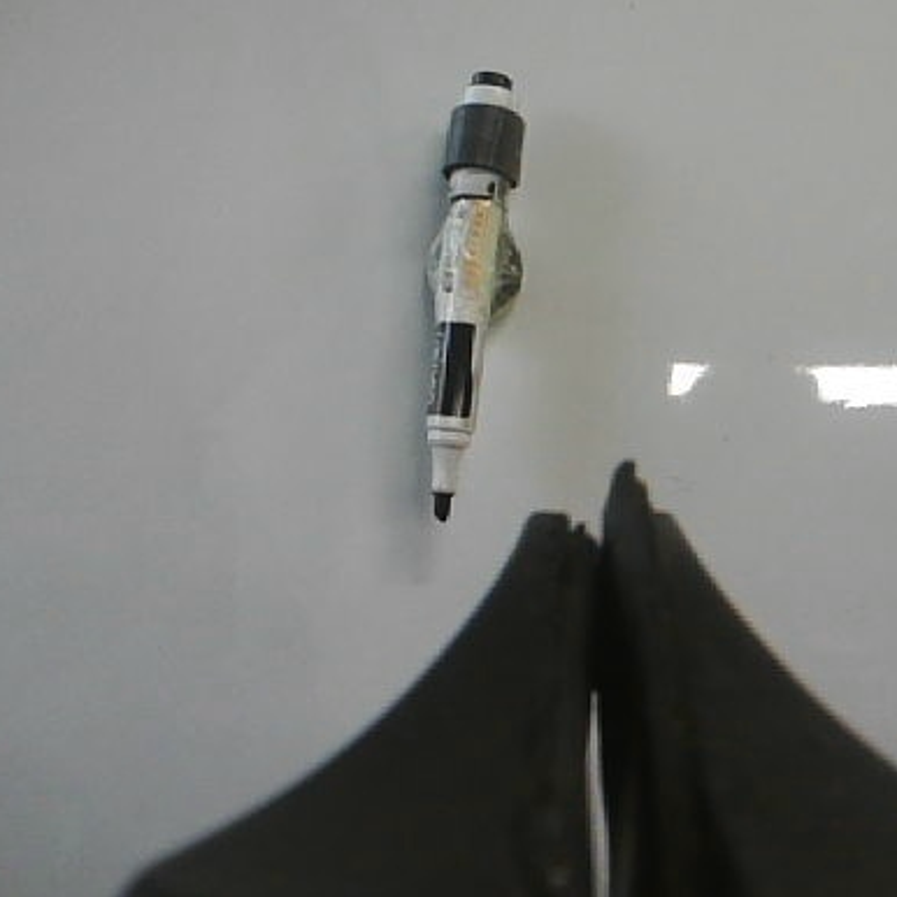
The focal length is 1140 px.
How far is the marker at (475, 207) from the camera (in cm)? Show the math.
True size: about 11.3 cm
Endpoints: (472, 436), (478, 73)
Apparent size = sqrt((478 - 472)^2 + (436 - 73)^2) = 363 px
Distance = focal length * true size / apparent size = 1140 * 11.3 / 363 = 35.5 cm
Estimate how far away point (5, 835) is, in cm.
34.3
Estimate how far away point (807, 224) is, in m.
0.375
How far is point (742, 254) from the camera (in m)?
0.373
